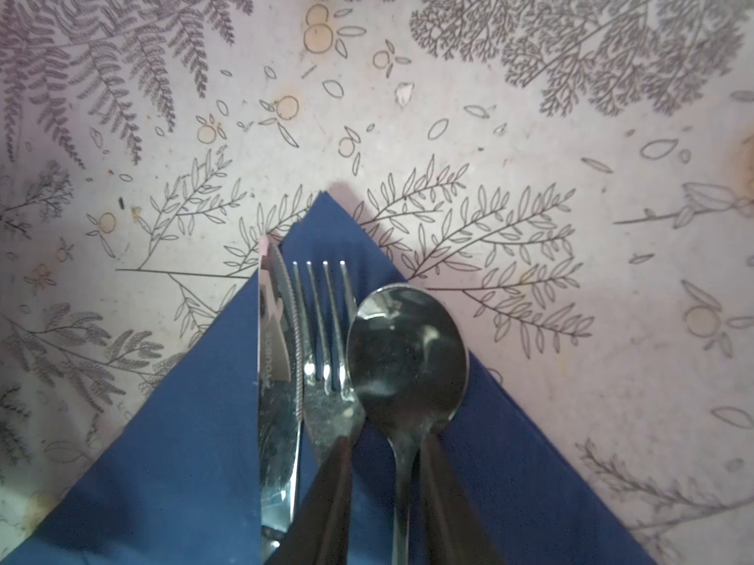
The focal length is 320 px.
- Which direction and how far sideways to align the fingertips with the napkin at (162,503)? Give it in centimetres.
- 8.1 cm to the left.
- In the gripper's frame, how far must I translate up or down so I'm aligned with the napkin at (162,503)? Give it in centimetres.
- 3.5 cm down.
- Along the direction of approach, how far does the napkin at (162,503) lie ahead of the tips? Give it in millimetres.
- 8 mm.
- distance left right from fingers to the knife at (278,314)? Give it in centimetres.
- 3.4 cm to the left.
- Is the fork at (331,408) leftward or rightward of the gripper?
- Left.
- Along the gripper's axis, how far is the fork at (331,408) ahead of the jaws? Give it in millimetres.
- 11 mm.
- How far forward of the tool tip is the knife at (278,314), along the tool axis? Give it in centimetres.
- 2.8 cm.
